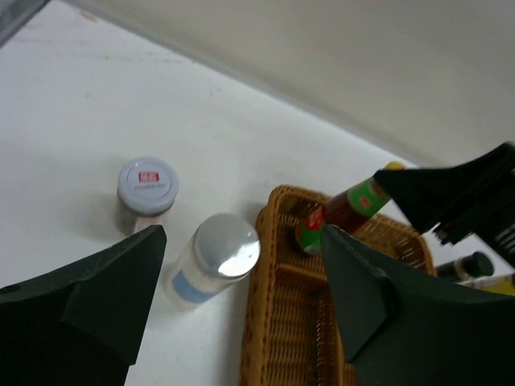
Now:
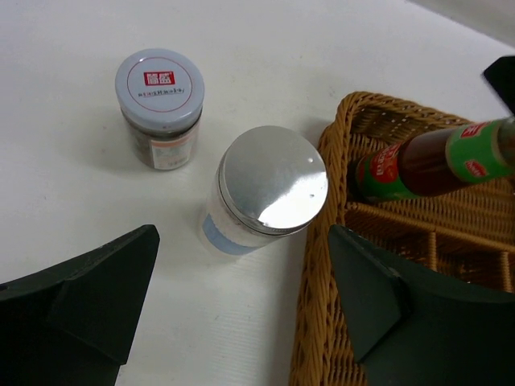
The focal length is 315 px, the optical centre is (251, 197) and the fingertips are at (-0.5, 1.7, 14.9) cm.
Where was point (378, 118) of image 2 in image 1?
[298, 203]
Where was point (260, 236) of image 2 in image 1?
[219, 281]
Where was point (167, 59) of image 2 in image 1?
[155, 164]
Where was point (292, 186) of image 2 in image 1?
[238, 250]
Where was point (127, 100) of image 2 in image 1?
[125, 190]
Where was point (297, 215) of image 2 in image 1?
[241, 268]
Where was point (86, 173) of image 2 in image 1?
[76, 241]
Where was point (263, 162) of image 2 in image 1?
[221, 236]
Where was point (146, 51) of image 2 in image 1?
[141, 158]
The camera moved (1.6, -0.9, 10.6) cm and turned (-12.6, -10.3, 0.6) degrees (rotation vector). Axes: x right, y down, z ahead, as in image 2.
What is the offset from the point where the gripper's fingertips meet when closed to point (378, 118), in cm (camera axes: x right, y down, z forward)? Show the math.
Match in image 1: (298, 203)
Lens distortion: small, but the point shifts too little to triangulate reliably
Estimated depth ≈ 32.8 cm
Right of the camera = (x - centre x) * depth / focal length = (378 - 251) * 32.8 / 315 = 13.2 cm
Down from the camera = (y - centre y) * depth / focal length = (118 - 197) * 32.8 / 315 = -8.2 cm
From the fingertips = (right, down, depth) - fingertips = (13.2, -8.2, 32.8) - (-0.5, 1.7, 14.9) = (13.7, -9.9, 17.9) cm
Between the fingers? no
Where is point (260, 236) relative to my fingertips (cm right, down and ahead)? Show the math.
Match in image 1: (219, 281)
Lens distortion: small
With the camera's turn undone = (219, 281) rotated by (12.6, 10.3, -0.6) degrees = (277, 210)
Shift in y = 210 - 236 = -26 px
Pixels from centre = 210 - 197 = 13 px
Depth = (focal length * move down - pixels from centre * move ahead) / shift = (315 * (-0.9) - 13 * 10.6) / (-26) = (-283.5 - 137.8) / (-26) = -421.3 / (-26) = 16.2 cm
Right of the camera = (x - centre x) * depth / focal length = (260 - 251) * 16.2 / 315 = 0.5 cm
Down from the camera = (y - centre y) * depth / focal length = (236 - 197) * 16.2 / 315 = 2.0 cm
From the fingertips = (right, down, depth) - fingertips = (0.5, 2.0, 16.2) - (-0.5, 1.7, 14.9) = (1.0, 0.3, 1.3) cm
Between the fingers? maybe
